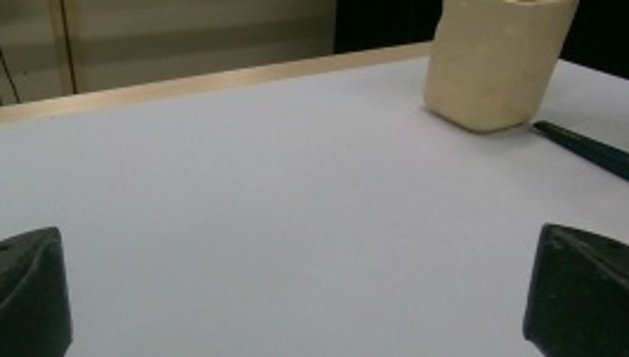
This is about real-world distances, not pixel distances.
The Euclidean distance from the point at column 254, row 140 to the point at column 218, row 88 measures 0.167 meters.
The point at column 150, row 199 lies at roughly 0.324 meters from the camera.
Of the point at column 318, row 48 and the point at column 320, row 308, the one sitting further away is the point at column 318, row 48.
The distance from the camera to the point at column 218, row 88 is 0.556 meters.
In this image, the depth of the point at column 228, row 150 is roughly 0.396 meters.
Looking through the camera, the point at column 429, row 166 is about 0.406 meters away.
